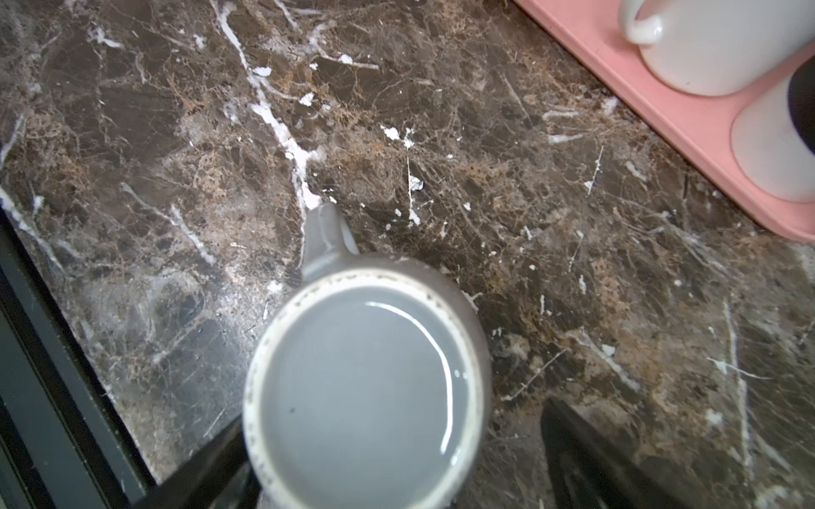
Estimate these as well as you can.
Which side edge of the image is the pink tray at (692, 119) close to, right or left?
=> Right
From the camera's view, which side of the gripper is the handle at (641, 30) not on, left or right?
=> Left
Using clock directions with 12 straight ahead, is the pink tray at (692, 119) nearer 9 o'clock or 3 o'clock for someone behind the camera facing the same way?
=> 3 o'clock
